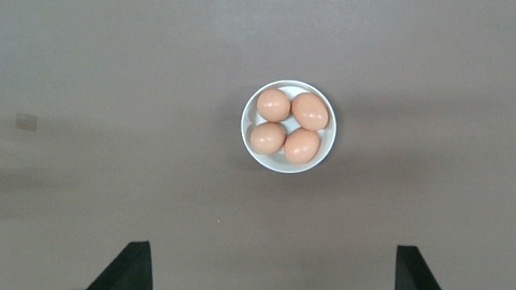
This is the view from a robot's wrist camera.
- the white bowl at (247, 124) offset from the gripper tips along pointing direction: 14.7 in
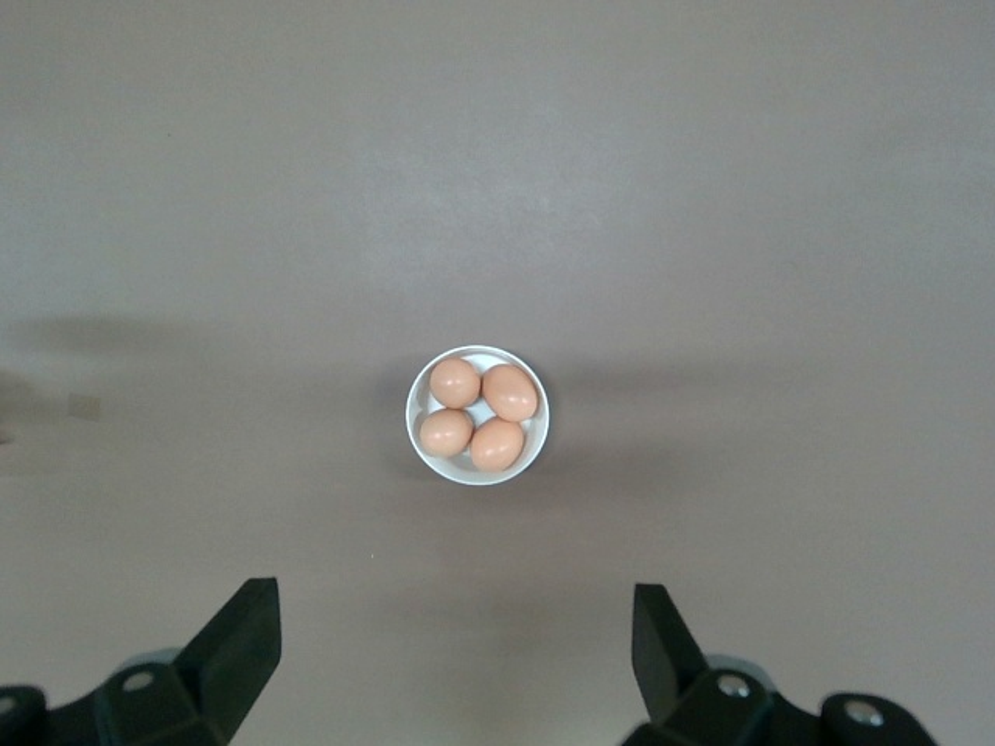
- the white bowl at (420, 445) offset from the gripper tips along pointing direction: 13.6 in
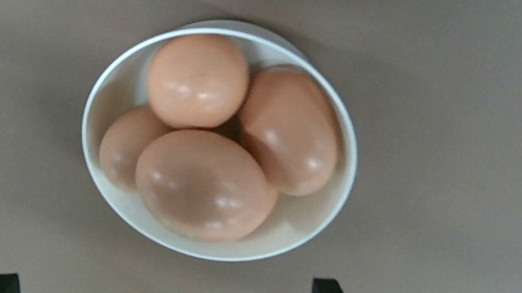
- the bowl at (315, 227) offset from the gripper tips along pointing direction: 2.3 in
